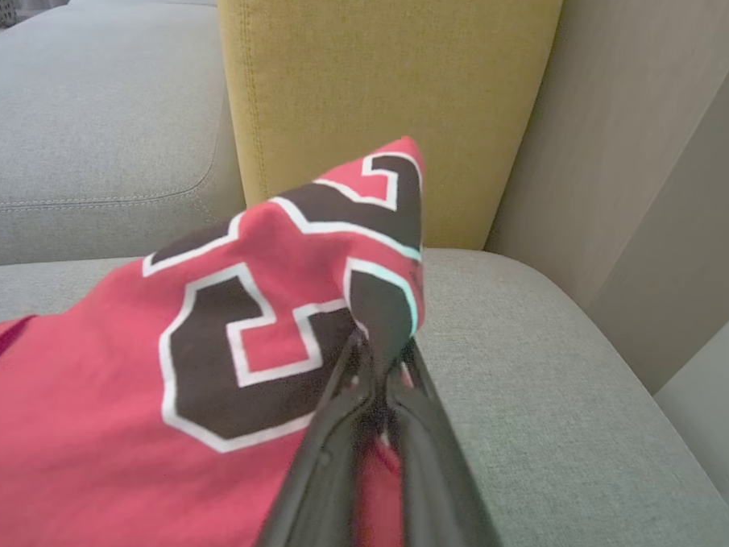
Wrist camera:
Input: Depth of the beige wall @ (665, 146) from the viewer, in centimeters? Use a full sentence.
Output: Seen from the camera, the beige wall @ (665, 146) lies at a depth of 29.8 cm.
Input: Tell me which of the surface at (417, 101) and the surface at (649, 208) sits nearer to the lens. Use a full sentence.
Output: Of the surface at (417, 101) and the surface at (649, 208), the lower depth value goes to the surface at (649, 208).
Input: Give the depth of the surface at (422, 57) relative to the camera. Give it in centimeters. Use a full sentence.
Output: In this image, the depth of the surface at (422, 57) is roughly 35.6 cm.
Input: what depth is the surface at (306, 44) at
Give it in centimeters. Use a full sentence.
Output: The estimated depth of the surface at (306, 44) from the camera is 34.1 cm.
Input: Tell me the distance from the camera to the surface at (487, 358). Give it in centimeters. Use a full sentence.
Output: Seen from the camera, the surface at (487, 358) lies at a depth of 26.2 cm.
